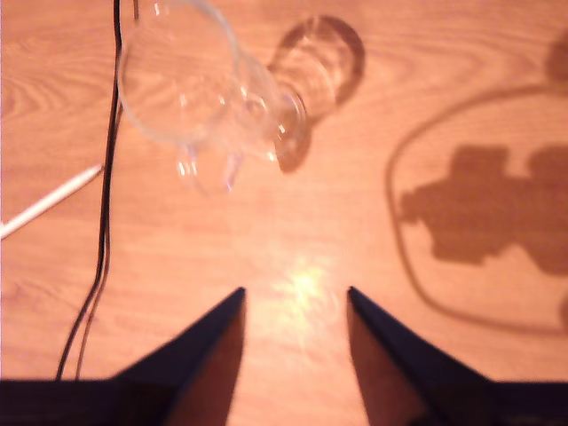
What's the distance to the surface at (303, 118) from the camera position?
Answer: Maybe 27.9 cm.
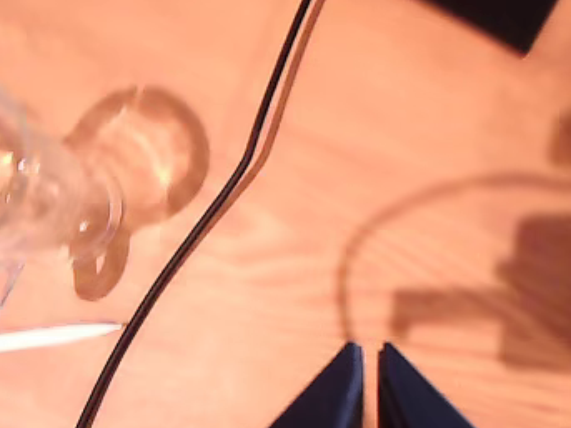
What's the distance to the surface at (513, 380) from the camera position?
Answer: Maybe 33.8 cm.
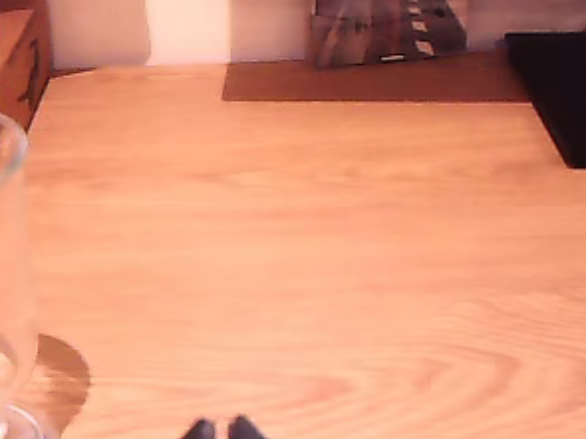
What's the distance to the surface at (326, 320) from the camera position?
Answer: Maybe 35.6 cm.
